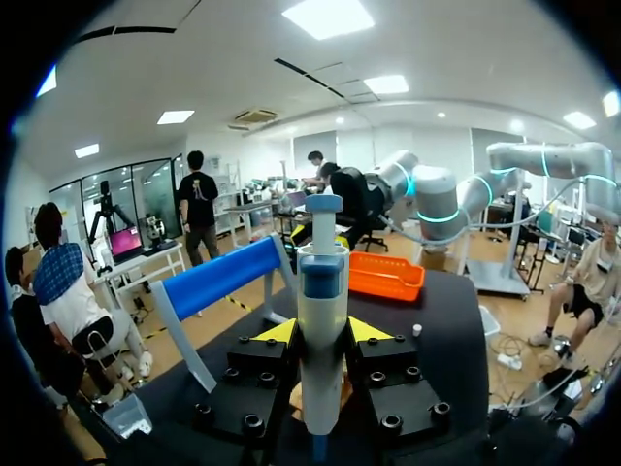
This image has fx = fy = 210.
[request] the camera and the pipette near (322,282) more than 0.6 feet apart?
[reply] no
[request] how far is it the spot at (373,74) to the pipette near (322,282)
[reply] approximately 10.3 feet
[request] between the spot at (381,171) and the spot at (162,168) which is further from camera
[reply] the spot at (162,168)
